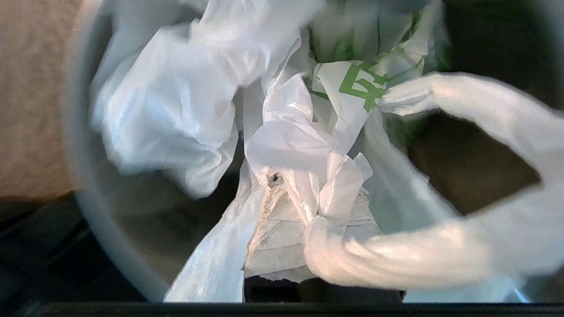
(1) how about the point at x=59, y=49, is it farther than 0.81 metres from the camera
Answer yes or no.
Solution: no
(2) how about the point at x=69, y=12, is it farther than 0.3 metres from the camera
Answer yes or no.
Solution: yes
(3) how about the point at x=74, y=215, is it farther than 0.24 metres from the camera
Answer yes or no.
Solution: yes
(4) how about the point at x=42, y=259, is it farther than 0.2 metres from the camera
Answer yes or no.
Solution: yes
